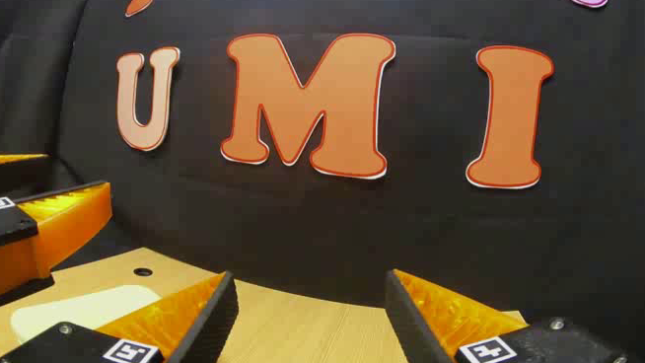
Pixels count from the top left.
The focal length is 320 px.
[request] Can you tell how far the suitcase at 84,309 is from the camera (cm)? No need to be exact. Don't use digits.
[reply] forty-four centimetres
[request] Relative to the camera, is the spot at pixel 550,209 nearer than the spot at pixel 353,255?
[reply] yes
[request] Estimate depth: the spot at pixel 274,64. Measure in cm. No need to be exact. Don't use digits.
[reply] fifty-nine centimetres
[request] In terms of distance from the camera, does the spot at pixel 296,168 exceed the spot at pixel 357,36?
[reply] yes
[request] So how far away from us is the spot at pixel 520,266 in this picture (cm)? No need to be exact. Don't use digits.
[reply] fifty-five centimetres
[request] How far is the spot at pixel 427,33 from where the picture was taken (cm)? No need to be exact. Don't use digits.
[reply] forty-nine centimetres
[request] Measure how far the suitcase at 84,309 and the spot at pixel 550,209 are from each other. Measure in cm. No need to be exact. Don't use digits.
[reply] eighty-nine centimetres
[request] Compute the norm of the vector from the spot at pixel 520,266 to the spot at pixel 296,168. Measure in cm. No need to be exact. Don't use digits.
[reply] fifty-one centimetres
